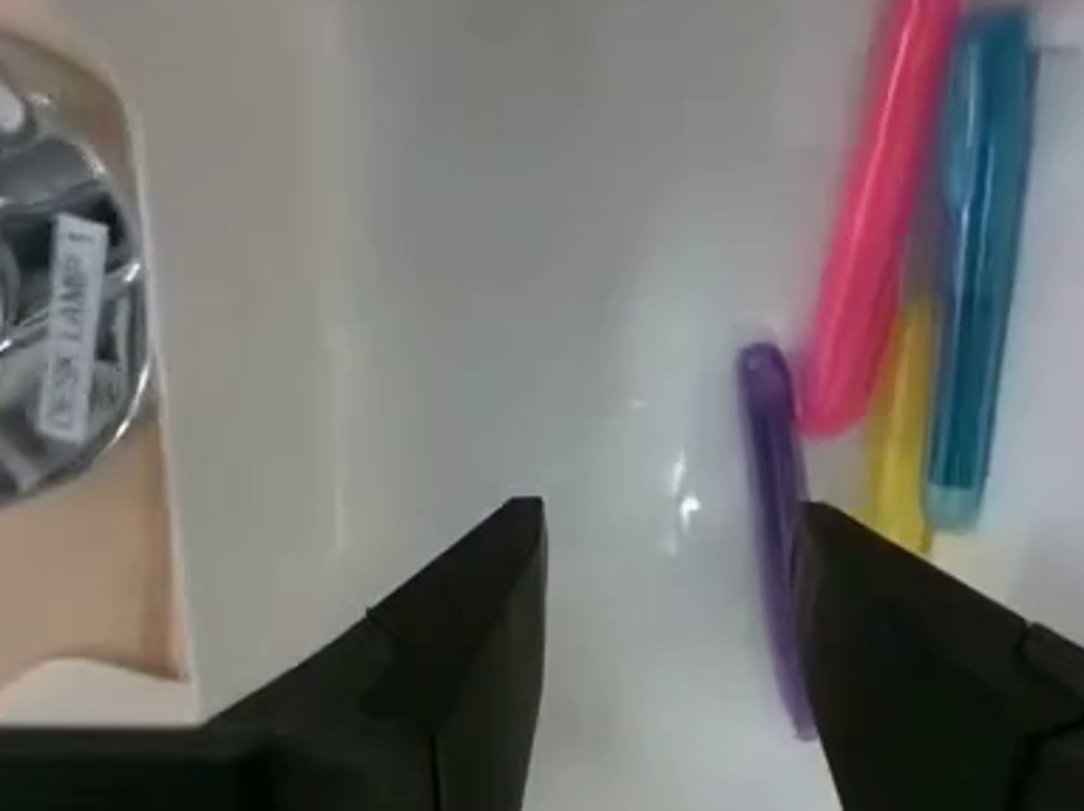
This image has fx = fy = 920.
- Do you know how wide the blue marker at (x=986, y=114) is (m)? Use a full sentence.
- For the blue marker at (x=986, y=114), the width is 0.013 metres.
- Camera-to-blue marker at (x=986, y=114) range (m)? Use a full sentence.
- Along the camera's viewing axis, the blue marker at (x=986, y=114) is 0.154 metres out.
- The blue marker at (x=986, y=114) — how long is it (m)? Use a full sentence.
- The overall length of the blue marker at (x=986, y=114) works out to 0.096 metres.
